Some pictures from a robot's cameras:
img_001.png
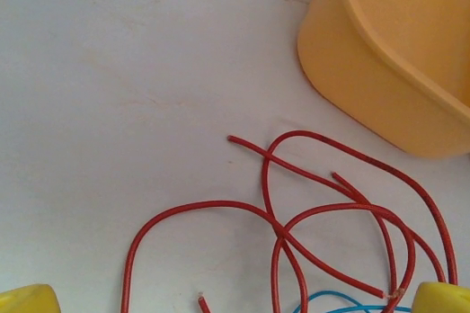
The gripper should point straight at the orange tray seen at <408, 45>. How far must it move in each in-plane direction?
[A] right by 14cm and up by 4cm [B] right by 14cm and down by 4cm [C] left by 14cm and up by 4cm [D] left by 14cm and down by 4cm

A

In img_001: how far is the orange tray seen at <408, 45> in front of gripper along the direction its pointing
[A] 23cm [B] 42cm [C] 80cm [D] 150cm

A

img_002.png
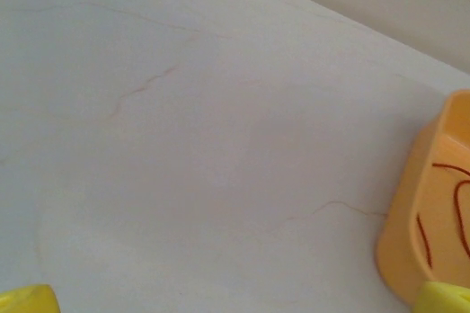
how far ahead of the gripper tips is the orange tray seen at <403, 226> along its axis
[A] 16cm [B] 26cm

A

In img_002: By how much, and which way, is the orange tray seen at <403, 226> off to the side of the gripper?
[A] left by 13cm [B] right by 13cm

B

